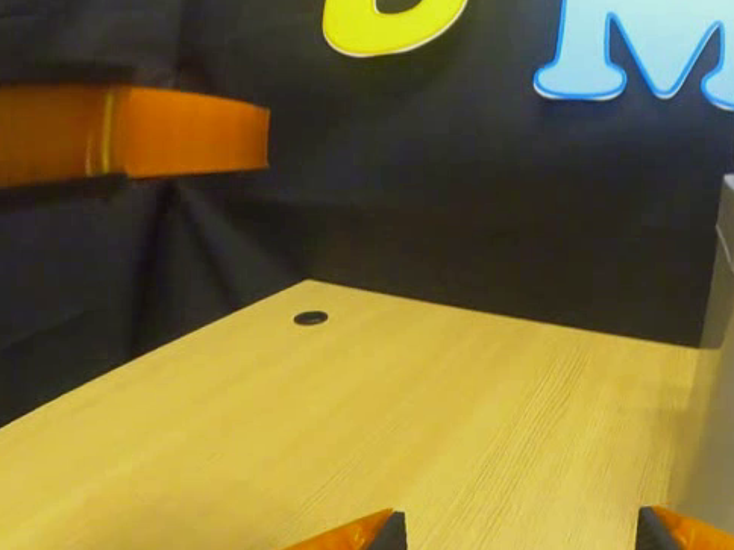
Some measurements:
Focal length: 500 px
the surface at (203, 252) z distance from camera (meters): 0.869
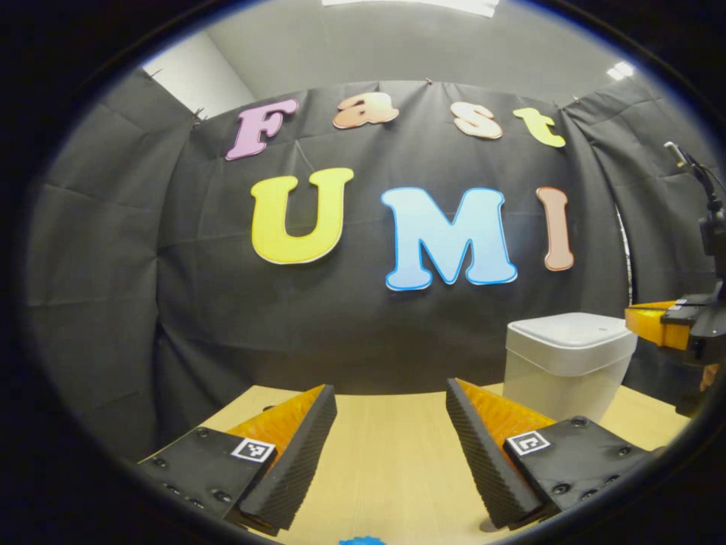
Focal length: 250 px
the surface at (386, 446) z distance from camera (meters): 0.401
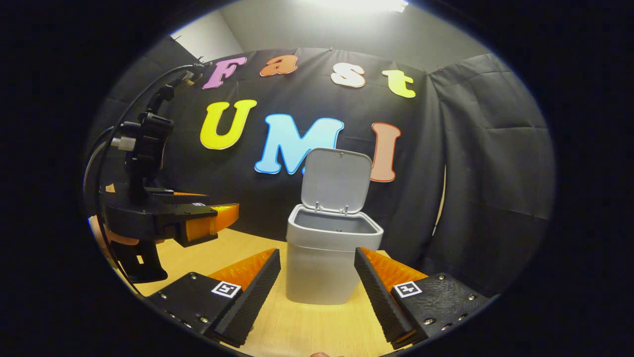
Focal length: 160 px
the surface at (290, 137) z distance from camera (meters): 0.618
